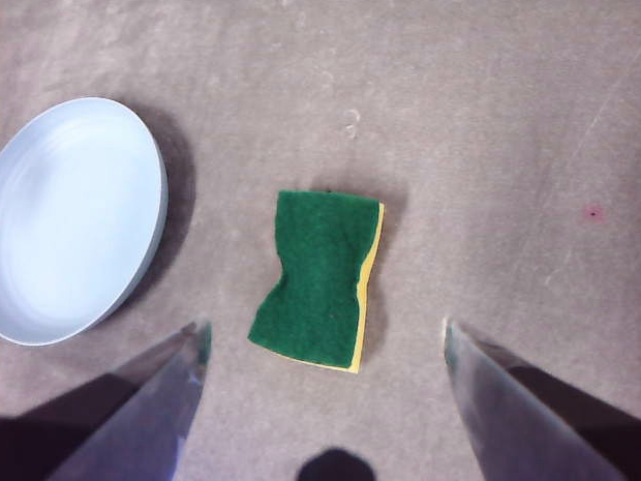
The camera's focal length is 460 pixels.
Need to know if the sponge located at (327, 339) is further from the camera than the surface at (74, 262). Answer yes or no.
No.

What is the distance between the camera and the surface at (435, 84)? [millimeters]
Its depth is about 310mm.

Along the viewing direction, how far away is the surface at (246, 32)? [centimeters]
The depth is 38.0cm.

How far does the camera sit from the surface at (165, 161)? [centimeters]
37.8cm or so.

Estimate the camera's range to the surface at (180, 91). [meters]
That's 0.390m.

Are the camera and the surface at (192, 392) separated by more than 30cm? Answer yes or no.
No.

